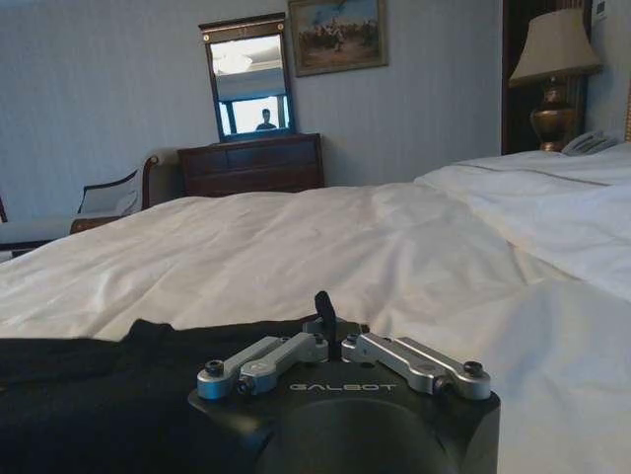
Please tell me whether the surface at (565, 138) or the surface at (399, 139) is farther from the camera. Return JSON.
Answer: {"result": "surface at (399, 139)"}
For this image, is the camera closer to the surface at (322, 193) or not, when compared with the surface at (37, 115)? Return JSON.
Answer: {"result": true}
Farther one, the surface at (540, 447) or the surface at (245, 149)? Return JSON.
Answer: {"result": "surface at (245, 149)"}
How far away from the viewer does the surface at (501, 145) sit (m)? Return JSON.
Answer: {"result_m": 3.4}
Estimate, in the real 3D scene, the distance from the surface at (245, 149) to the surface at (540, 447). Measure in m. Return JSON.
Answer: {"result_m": 3.1}
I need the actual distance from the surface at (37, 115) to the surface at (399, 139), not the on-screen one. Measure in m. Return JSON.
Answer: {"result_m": 3.4}
